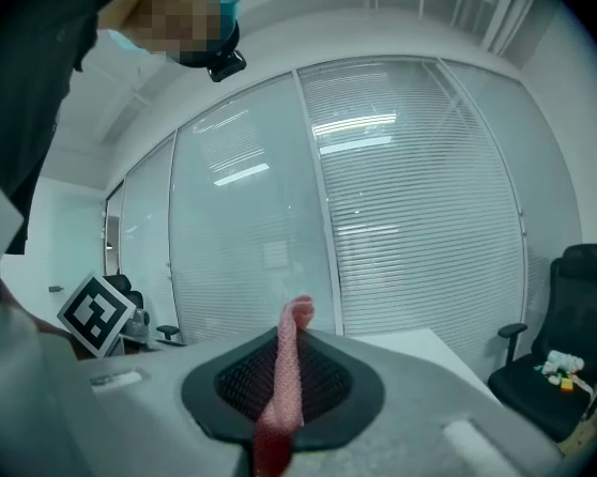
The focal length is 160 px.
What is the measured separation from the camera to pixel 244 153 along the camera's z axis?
2.858ft

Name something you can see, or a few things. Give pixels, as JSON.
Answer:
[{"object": "cloth", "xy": [285, 395]}]

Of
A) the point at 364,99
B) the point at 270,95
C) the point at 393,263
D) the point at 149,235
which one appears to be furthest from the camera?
the point at 149,235

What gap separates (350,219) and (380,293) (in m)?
0.349

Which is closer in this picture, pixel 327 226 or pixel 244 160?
pixel 327 226

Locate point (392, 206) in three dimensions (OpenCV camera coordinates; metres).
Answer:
(0.418, -0.142, 0.666)

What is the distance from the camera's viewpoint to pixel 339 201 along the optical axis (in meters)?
0.723

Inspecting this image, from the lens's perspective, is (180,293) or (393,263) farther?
(180,293)

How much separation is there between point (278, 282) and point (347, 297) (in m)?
0.324

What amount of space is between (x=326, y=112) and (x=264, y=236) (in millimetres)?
782

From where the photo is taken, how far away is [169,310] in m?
0.909

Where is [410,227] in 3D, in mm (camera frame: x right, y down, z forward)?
(492, -51, 638)

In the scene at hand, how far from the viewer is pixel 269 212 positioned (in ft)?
2.617

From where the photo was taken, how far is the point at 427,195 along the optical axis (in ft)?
2.066

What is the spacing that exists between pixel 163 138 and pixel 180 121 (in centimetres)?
24.4

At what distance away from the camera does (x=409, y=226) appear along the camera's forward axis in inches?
25.21

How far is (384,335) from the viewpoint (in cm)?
58.0

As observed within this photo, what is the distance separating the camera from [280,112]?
84.6 centimetres
